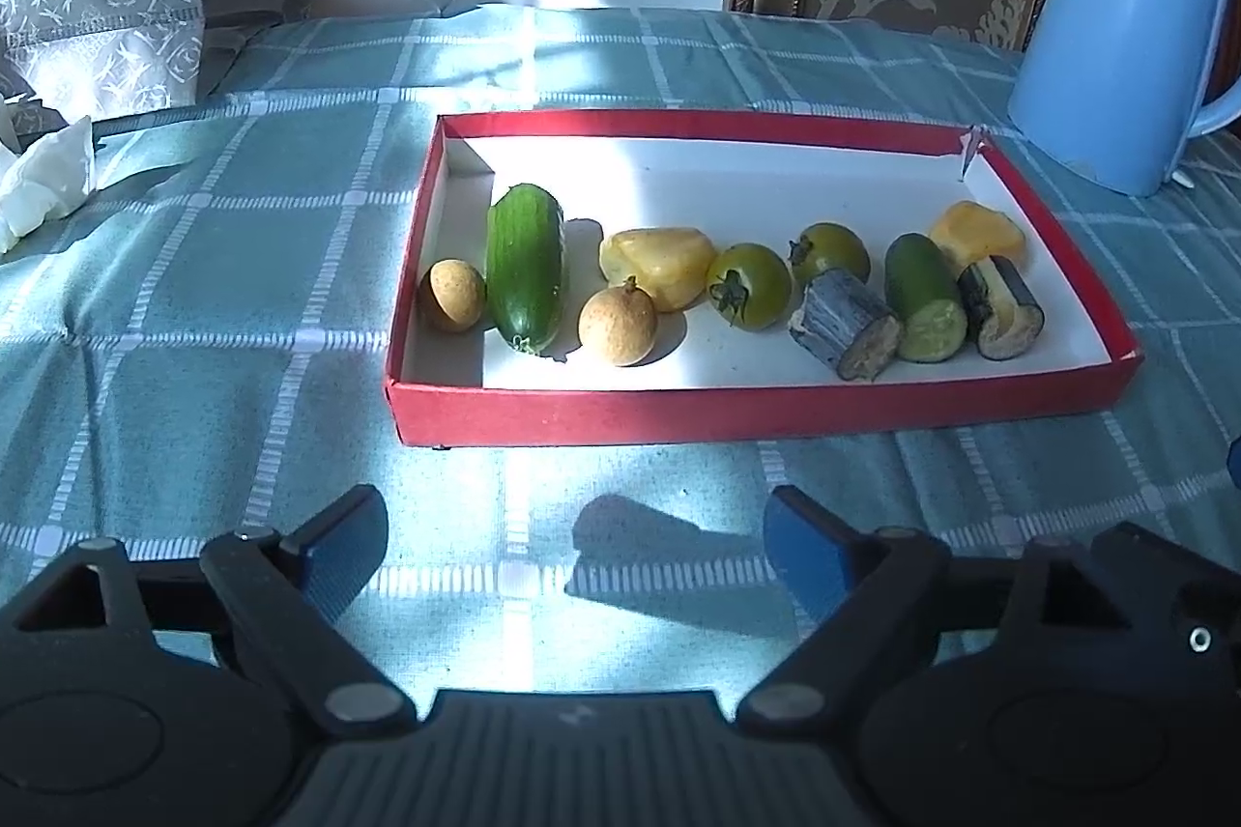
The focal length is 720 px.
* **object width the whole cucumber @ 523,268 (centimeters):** 3.0
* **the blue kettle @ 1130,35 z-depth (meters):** 0.359
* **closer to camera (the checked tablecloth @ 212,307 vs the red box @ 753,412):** red box
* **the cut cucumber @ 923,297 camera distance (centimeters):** 26.6
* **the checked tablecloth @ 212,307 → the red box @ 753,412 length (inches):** 9.1
